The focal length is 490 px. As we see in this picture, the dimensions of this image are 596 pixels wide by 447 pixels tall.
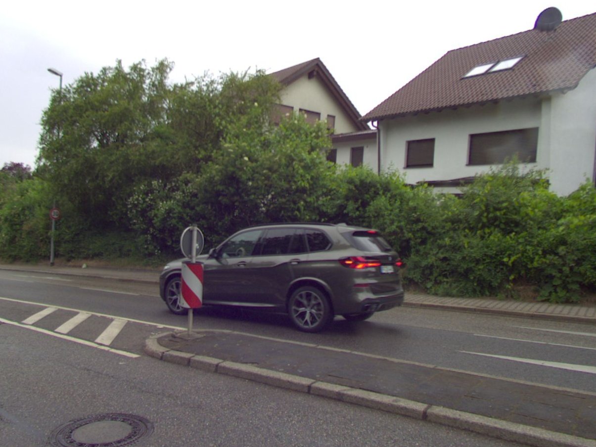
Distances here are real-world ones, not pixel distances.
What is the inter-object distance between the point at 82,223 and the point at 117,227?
2.82 m

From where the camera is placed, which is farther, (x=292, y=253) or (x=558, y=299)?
(x=558, y=299)

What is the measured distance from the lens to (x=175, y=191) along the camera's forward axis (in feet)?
66.7

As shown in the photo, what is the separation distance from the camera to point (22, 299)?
1147 cm

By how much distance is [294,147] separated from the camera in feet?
55.1

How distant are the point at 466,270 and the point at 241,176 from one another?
775 centimetres

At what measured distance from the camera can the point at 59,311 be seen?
947 centimetres

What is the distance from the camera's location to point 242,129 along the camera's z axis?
18460 millimetres

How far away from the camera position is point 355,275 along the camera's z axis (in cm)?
759

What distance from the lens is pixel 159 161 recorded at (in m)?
19.2

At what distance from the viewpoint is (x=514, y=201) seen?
44.6ft

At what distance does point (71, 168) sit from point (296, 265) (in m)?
17.1

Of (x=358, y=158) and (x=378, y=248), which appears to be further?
(x=358, y=158)

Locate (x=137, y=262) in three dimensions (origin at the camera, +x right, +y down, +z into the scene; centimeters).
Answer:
(-722, 171, 2152)

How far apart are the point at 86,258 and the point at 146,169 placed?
657 centimetres

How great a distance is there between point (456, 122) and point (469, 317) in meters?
14.9

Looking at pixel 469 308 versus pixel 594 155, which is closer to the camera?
pixel 469 308

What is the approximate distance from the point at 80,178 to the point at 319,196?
1144cm

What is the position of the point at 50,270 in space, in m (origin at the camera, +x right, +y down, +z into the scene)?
(-12.82, 2.37, 24.11)

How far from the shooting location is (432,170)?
970 inches

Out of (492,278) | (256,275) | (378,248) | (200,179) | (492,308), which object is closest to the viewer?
(378,248)

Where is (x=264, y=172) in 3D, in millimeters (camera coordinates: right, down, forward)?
(-1174, -1678, 16753)

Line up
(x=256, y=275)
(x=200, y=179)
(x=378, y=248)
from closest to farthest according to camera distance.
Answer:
(x=378, y=248), (x=256, y=275), (x=200, y=179)
